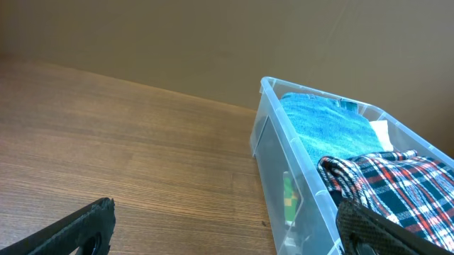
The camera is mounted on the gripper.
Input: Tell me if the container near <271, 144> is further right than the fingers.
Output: Yep.
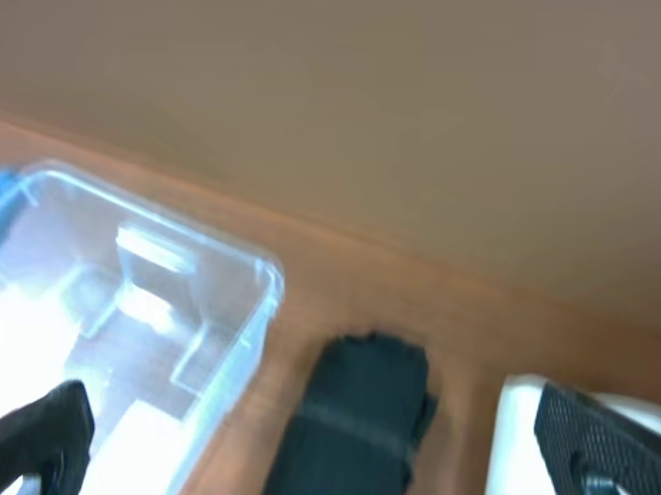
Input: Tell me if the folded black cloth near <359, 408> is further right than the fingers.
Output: Yep.
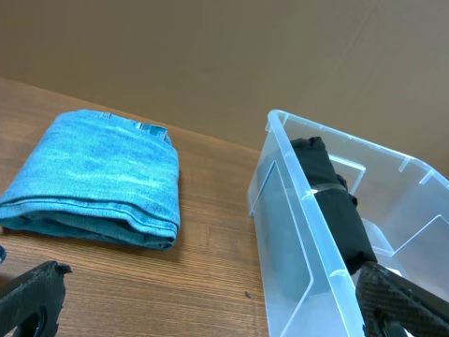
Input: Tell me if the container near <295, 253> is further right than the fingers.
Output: Yep.
